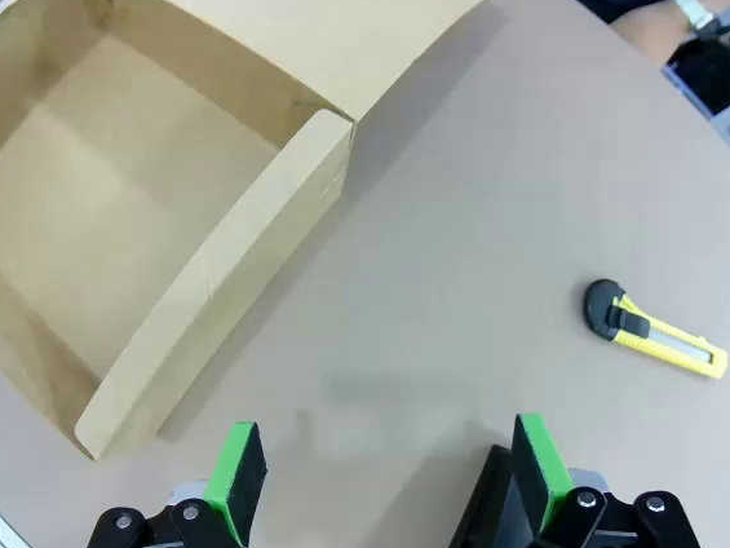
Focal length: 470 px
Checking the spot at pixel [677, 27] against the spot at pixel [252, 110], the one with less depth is the spot at pixel [252, 110].
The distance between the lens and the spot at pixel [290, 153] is 189 mm.
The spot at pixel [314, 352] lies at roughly 259 mm from the camera.
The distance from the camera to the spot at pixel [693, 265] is 301 mm.
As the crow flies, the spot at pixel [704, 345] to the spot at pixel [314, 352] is 286 mm.
